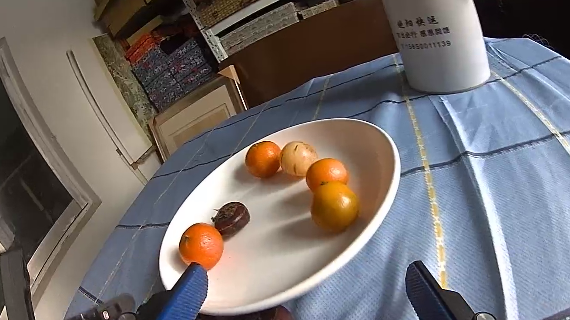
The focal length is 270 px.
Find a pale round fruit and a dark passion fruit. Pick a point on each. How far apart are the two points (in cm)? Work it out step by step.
Pale round fruit: at (298, 158), depth: about 28.0 cm
Dark passion fruit: at (232, 218), depth: about 25.5 cm
Offset in the image plane: about 8.8 cm
Depth offset = 28.0 - 25.5 = 2.5 cm
Total distance = sqrt(offset in the image plane^2 + depth offset^2) = sqrt(8.8^2 + 2.5^2) = 9.1 cm
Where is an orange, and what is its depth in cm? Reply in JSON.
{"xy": [202, 245], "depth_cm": 22.4}
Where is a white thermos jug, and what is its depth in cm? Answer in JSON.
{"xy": [430, 4], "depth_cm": 25.0}
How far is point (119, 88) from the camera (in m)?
1.21
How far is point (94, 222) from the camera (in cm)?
101.8
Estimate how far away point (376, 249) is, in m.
0.19
